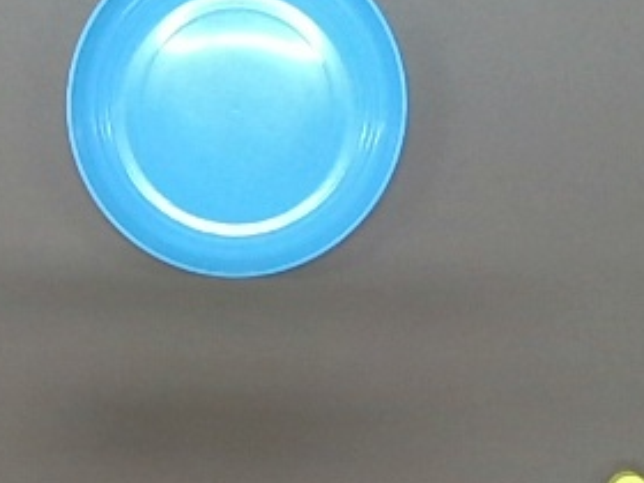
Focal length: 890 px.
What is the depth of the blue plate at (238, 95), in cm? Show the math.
Real span ~ 19.9 cm
Edge pixels: (67, 105), (405, 105)
Span in the image = 405 - 67 = 338 px
Depth = focal length * real span / span in the image = 890 * 19.9 / 338 = 52.4 cm
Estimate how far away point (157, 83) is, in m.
0.537
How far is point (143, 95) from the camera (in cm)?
53.9
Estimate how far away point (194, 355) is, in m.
0.575
